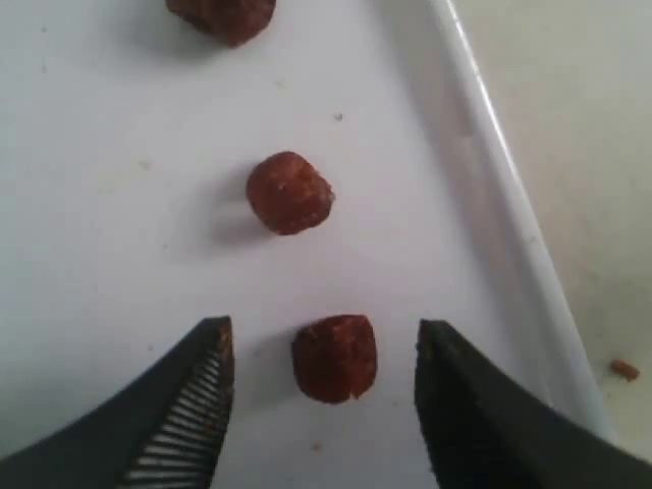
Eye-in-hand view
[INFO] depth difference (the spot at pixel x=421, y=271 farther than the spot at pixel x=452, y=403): 6.8 centimetres
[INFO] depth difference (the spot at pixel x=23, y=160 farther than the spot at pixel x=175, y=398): 7.0 centimetres
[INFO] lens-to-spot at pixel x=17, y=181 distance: 15.1 centimetres
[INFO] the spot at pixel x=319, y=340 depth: 14.8 centimetres
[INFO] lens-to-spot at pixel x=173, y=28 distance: 14.8 centimetres
